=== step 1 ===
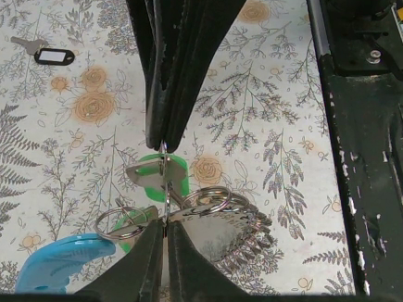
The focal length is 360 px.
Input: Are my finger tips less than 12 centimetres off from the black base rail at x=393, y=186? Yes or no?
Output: no
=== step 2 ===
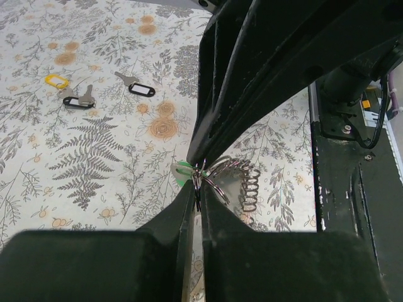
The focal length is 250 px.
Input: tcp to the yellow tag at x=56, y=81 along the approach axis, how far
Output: 29.5 centimetres
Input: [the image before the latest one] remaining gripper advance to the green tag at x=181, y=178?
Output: 1.7 centimetres
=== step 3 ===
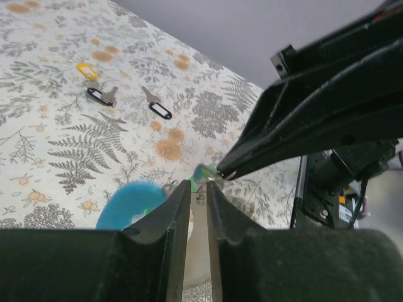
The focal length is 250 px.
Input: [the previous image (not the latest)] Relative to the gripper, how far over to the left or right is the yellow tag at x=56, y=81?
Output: left: 25.8 centimetres
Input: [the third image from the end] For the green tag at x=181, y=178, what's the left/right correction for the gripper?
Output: right: 0.7 centimetres
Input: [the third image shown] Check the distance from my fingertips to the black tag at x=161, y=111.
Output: 32.9 centimetres
